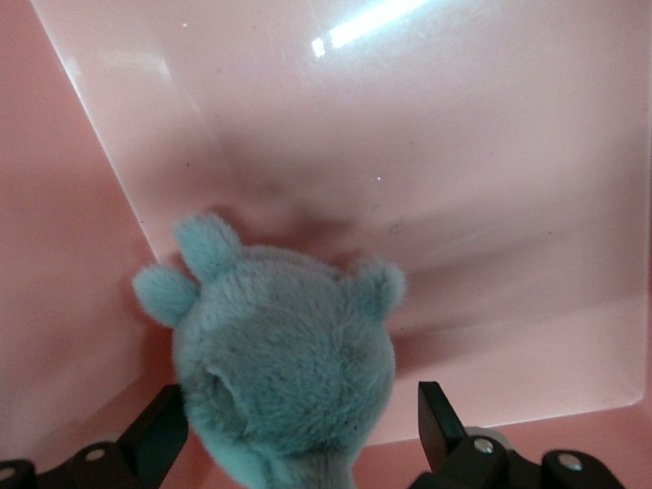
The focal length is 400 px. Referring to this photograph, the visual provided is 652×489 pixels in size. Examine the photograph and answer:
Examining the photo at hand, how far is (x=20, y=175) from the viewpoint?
136 millimetres

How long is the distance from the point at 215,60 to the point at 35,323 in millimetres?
115

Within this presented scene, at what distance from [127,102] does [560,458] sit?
0.191m

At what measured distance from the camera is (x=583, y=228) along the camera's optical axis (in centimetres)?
17.1

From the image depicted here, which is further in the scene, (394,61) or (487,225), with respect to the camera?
(487,225)

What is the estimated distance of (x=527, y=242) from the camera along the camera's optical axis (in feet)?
0.575

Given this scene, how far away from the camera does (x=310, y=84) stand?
6.10 inches

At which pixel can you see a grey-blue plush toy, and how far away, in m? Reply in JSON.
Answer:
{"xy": [285, 358], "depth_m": 0.132}

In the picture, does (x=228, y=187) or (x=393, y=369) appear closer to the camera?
(x=393, y=369)

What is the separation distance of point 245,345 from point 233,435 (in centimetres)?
3.0

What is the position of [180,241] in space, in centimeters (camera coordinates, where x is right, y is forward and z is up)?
(-5.5, 14.5, 0.2)

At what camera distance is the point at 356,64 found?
5.95 inches

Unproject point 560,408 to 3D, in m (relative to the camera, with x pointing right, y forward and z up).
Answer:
(0.126, 0.212, -0.088)

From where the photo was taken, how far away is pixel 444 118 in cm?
15.7

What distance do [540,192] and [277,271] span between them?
115 mm

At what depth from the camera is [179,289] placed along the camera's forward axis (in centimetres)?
14.7

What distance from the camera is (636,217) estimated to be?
0.167m

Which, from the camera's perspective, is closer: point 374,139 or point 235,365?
point 235,365
